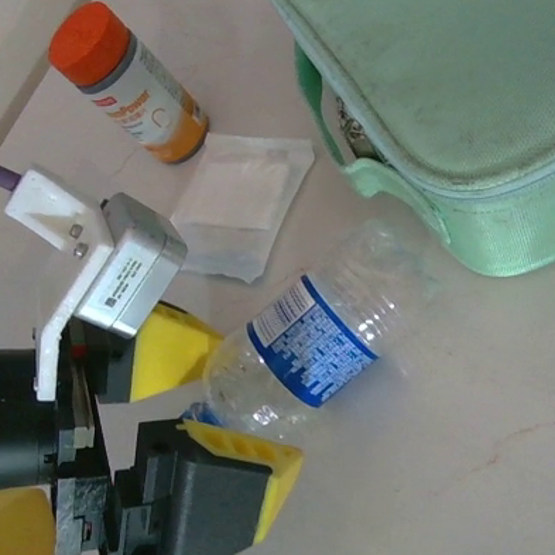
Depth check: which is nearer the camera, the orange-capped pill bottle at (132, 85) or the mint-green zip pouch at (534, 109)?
The mint-green zip pouch, I think.

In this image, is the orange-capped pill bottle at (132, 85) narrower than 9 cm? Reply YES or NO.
YES

